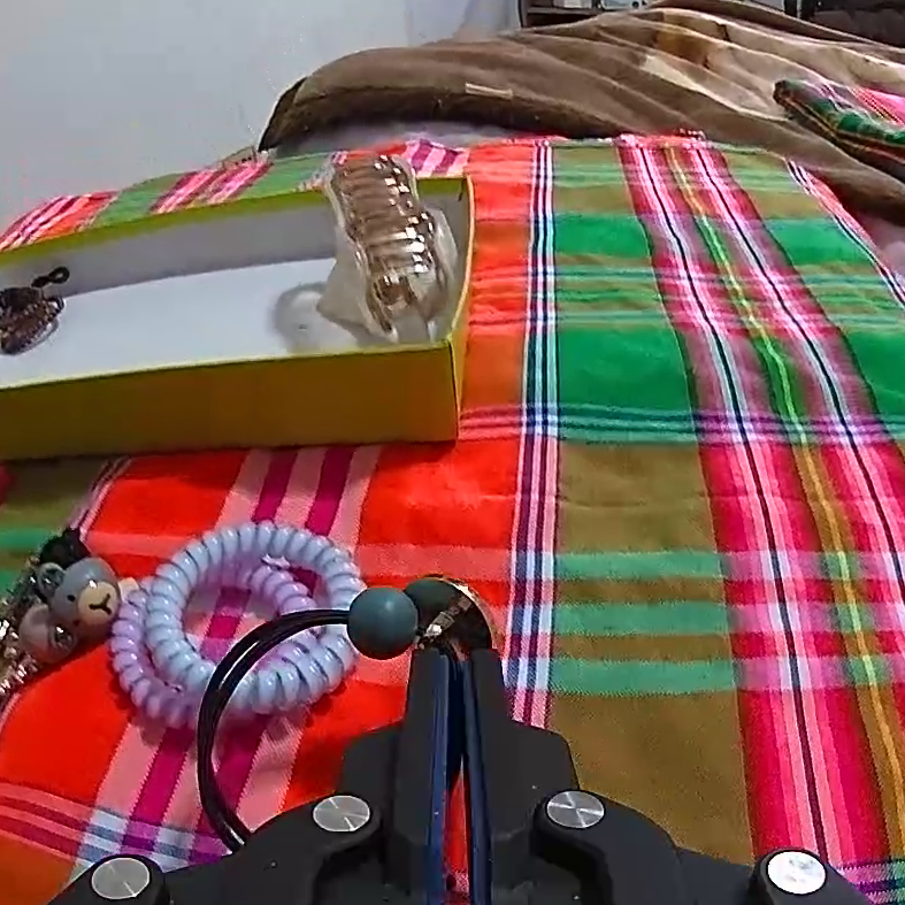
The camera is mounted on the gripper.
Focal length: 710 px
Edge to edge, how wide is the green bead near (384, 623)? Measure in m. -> 0.013
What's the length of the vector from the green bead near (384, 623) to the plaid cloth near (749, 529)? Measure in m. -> 0.105
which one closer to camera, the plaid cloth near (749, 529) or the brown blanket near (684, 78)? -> plaid cloth
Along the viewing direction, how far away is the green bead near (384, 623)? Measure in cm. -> 12.4
